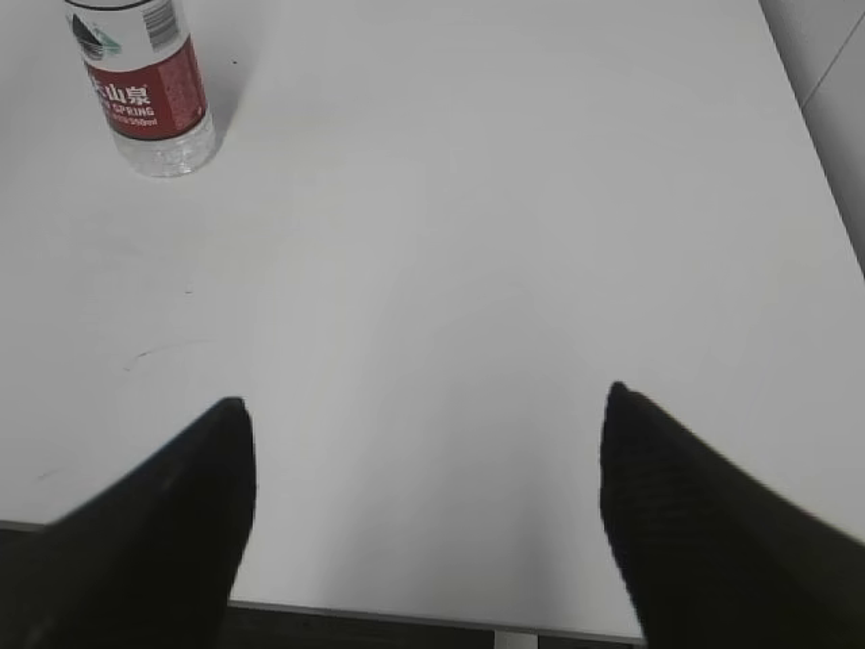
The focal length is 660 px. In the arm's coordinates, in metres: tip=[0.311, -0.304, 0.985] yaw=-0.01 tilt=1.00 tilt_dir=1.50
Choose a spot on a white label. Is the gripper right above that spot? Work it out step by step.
White label: pixel (122, 39)
Where the gripper would land: (375, 611)
Offset right in the image ≈ -0.143 m
Offset up in the image ≈ 0.261 m
Image right, in the arm's axes = (cos(yaw), sin(yaw)) = (cos(-0.01), sin(-0.01)) = (1.000, -0.010)
Image up, in the arm's axes = (-sin(yaw), cos(yaw)) = (0.010, 1.000)
Move = offset right * image right + offset up * image up = -0.143 * (1.000, -0.010) + 0.261 * (0.010, 1.000) = (-0.140, 0.262) m
Target = tip + move = (0.311, -0.304) + (-0.140, 0.262) = (0.171, -0.042) m
Length of the move = sqrt((-0.140)^2 + 0.262^2) = 0.297 m
Lined up (within 0.02 m)? 0.297 >= 0.02, so no
